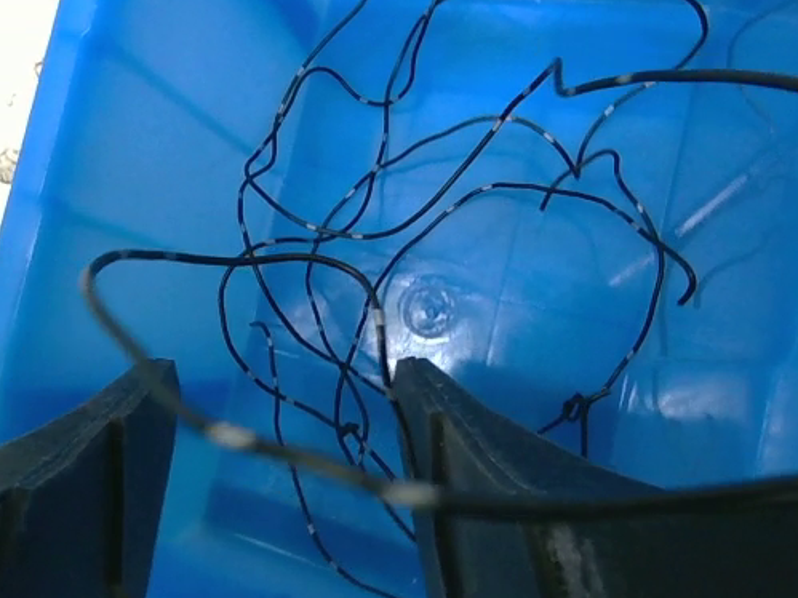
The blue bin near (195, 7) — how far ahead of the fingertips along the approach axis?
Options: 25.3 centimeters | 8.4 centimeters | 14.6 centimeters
8.4 centimeters

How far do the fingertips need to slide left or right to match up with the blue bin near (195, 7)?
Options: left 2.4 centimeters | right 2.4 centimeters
left 2.4 centimeters

